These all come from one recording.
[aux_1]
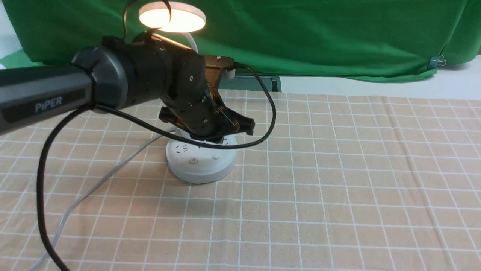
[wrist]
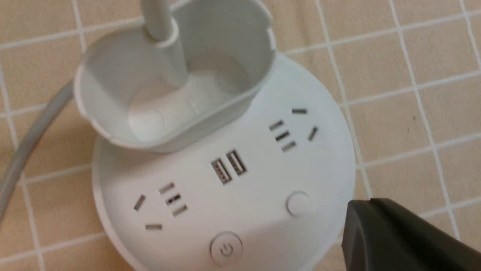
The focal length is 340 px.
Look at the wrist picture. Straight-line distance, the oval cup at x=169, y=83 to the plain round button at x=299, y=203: 3 inches.
